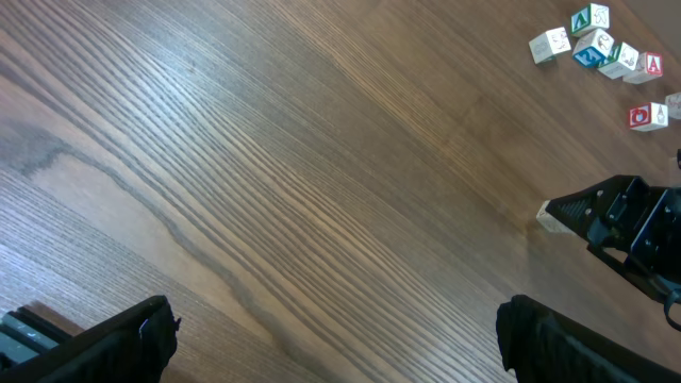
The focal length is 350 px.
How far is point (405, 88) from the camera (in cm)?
39.7
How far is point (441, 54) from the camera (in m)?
0.414
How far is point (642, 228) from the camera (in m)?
0.276
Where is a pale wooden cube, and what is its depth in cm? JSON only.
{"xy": [594, 44], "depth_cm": 44.2}
